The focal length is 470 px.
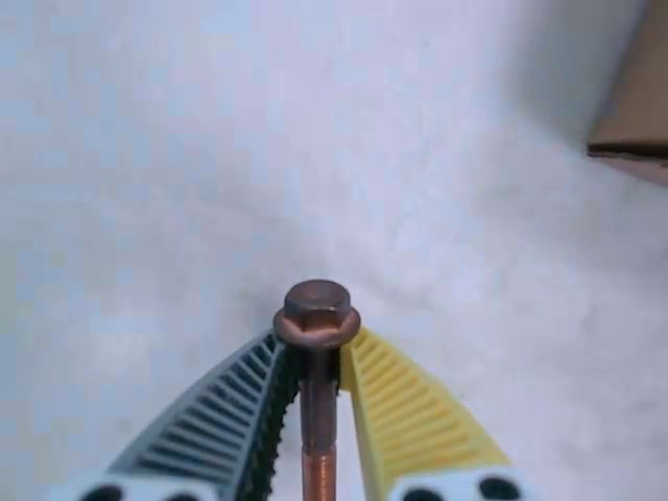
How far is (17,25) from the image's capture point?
155mm

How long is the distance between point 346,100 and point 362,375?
8.8cm

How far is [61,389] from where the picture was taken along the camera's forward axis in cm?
16.8

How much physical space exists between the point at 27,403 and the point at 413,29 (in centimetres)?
18.4

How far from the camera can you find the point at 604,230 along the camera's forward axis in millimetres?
151

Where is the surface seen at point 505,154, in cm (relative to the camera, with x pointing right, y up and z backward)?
(5.5, 3.0, -15.1)

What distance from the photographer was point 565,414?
0.519ft

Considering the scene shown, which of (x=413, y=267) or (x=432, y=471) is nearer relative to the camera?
(x=432, y=471)

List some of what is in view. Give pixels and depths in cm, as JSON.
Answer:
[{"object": "bolt", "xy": [316, 313], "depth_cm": 11.6}]

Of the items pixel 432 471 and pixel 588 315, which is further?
pixel 588 315

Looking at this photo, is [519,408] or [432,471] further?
[519,408]

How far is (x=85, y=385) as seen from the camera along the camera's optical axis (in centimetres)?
16.7

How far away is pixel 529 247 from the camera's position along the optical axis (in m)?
0.153

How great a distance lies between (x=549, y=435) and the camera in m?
0.159

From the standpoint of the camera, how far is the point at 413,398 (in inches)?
3.93

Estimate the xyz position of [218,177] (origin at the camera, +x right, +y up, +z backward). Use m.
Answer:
(-0.038, 0.024, -0.157)

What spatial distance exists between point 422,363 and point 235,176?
8.9cm

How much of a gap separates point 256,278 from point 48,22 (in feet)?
0.354
